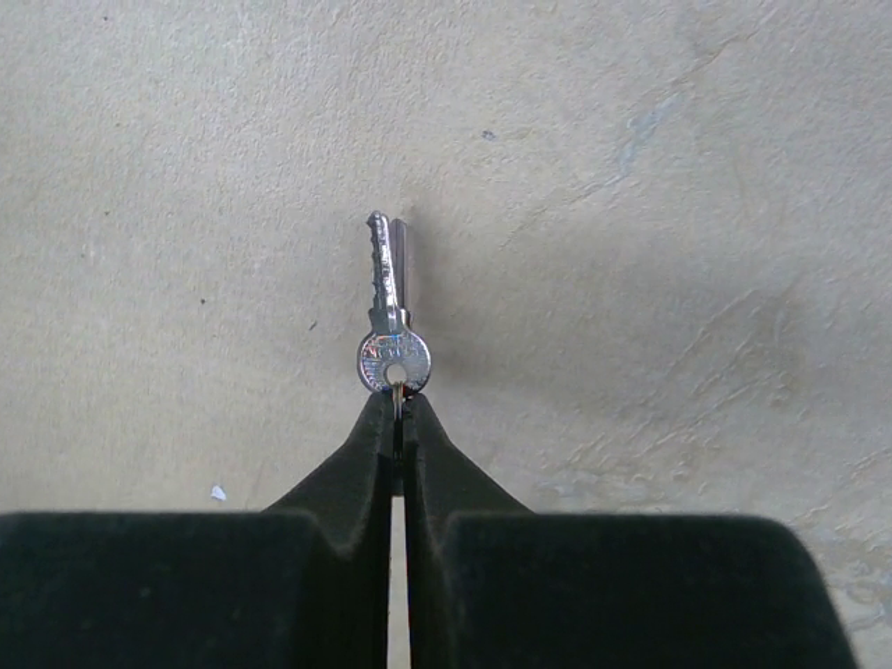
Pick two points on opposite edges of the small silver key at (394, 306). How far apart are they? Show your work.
Real span ≈ 4.1 cm
Edge pixels: (394, 220), (394, 383)
Span in the image = 383 - 220 = 163 px
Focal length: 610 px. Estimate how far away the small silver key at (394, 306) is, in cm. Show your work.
Depth = focal length × real span / span in the image = 610 × 4.1 / 163 = 15.3 cm
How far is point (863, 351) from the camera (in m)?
0.159
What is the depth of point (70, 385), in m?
0.186
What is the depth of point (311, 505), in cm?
8.1
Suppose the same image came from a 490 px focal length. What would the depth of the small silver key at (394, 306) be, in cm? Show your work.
Depth = focal length × real span / span in the image = 490 × 4.1 / 163 = 12.3 cm
